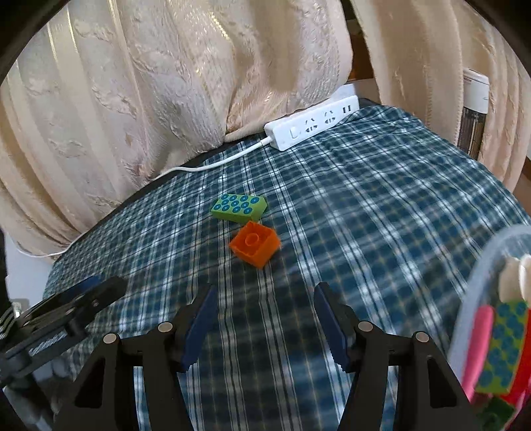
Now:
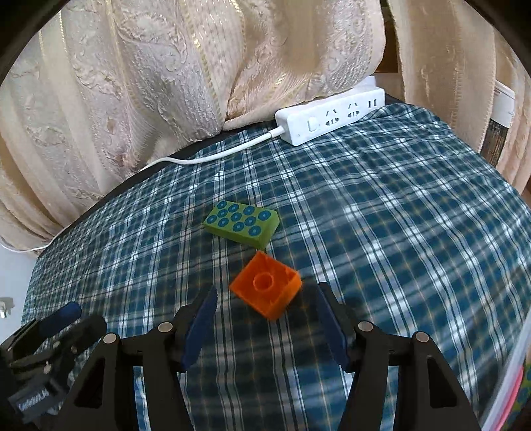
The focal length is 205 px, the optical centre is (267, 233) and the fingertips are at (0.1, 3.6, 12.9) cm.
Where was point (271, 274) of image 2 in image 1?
[257, 234]
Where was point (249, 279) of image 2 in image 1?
[242, 238]
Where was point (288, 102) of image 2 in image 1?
[274, 116]
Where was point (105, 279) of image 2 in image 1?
[129, 264]
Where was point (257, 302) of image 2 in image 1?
[248, 253]
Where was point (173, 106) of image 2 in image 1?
[182, 124]
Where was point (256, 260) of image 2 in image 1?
[247, 226]
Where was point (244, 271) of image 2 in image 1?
[239, 233]
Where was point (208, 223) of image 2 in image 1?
[214, 210]
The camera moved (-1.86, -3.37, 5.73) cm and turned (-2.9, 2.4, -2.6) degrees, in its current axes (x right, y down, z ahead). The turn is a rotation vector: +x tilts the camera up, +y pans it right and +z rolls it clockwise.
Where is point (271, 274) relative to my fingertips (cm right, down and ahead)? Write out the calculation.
In image 1: (257, 234)
Lens distortion: small
Corrected for the turn = (257, 234) rotated by (2.9, -2.4, 2.6) degrees = (249, 223)
Disparity in y = 223 − 274 = -51 px
Pixels from centre = 223 − 233 = -10 px
Depth = (focal length × move down − pixels from centre × move ahead) / disparity = (205 × (-3.37) − (-10) × 5.73) / (-51) = (-690.85 − (-57.3)) / (-51) = -633.55 / (-51) = 12.4 cm
Right of the camera = (x − centre x) × depth / focal length = (271 − 267) × 12.4 / 205 = 0.2 cm
Down from the camera = (y − centre y) × depth / focal length = (274 − 233) × 12.4 / 205 = 2.5 cm
From the fingertips = (right, down, depth) − fingertips = (0.2, 2.5, 12.4) − (0.1, 3.6, 12.9) = (0.1, -1.1, -0.5) cm
Between the fingers? maybe
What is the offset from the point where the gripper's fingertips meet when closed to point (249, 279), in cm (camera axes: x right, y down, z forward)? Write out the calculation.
In image 1: (242, 238)
Lens distortion: small
Corrected for the turn = (242, 238) rotated by (2.9, -2.4, 2.6) degrees = (233, 226)
Disparity in y = 226 − 279 = -53 px
Pixels from centre = 226 − 233 = -7 px
Depth = (focal length × move down − pixels from centre × move ahead) / disparity = (205 × (-3.37) − (-7) × 5.73) / (-53) = (-690.85 − (-40.11)) / (-53) = -650.74 / (-53) = 12.3 cm
Right of the camera = (x − centre x) × depth / focal length = (249 − 267) × 12.3 / 205 = -1.1 cm
Down from the camera = (y − centre y) × depth / focal length = (279 − 233) × 12.3 / 205 = 2.8 cm
From the fingertips = (right, down, depth) − fingertips = (-1.1, 2.8, 12.3) − (0.1, 3.6, 12.9) = (-1.2, -0.8, -0.6) cm
Between the fingers? yes
